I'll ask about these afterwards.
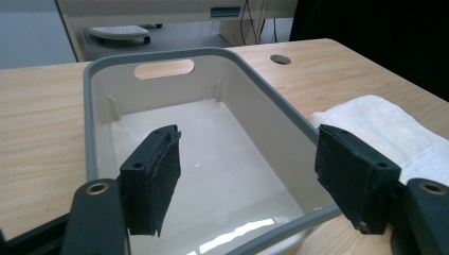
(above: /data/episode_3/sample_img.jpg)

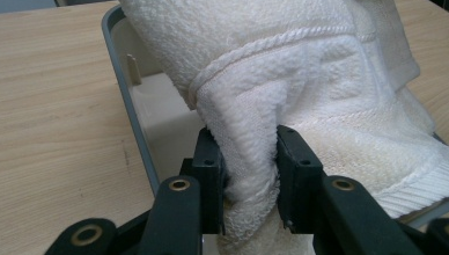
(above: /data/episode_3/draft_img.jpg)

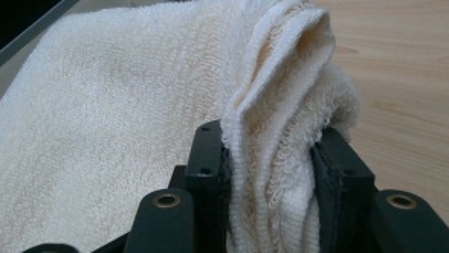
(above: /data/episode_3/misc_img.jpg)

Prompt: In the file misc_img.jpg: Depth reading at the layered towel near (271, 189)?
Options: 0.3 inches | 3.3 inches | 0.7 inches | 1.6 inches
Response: 3.3 inches

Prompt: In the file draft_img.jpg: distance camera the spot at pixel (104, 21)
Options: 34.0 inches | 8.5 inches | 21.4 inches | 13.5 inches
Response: 8.5 inches

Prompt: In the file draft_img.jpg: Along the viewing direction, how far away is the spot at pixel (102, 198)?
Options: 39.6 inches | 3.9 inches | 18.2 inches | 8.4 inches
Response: 8.4 inches

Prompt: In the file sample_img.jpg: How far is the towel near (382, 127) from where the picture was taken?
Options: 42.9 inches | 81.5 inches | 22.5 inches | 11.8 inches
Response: 11.8 inches

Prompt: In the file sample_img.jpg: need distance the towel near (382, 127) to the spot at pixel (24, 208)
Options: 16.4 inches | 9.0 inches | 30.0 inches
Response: 16.4 inches

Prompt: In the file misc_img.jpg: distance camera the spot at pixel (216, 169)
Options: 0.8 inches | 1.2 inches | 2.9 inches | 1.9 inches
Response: 2.9 inches

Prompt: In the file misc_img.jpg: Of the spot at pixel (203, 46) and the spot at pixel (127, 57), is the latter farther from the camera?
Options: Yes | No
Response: Yes

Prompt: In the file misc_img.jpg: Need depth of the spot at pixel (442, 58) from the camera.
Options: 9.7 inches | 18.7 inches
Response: 9.7 inches

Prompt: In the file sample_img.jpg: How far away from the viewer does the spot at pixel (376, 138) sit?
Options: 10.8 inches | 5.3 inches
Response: 10.8 inches

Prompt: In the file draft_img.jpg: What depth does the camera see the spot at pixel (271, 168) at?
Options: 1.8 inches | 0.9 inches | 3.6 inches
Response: 3.6 inches

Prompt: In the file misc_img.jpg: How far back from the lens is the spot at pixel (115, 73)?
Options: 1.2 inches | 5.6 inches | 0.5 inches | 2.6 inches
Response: 5.6 inches

